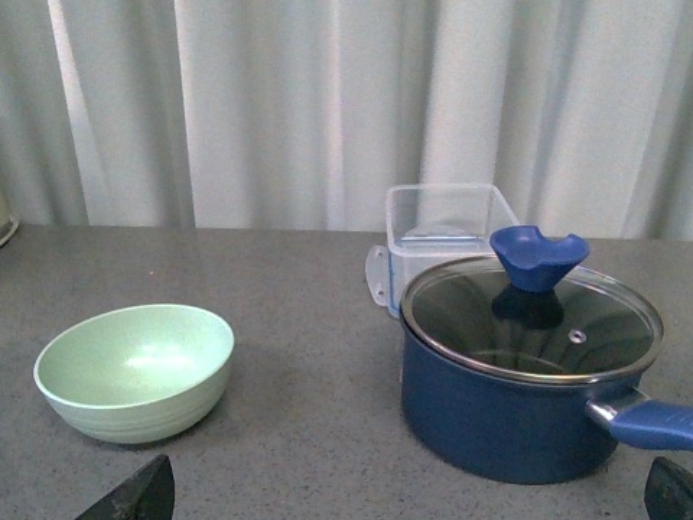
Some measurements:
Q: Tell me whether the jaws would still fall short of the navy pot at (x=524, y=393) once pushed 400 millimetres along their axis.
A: No.
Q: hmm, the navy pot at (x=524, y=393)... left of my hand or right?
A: Right.
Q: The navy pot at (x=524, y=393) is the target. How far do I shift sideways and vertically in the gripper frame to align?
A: 90 millimetres to the right, then 120 millimetres down.
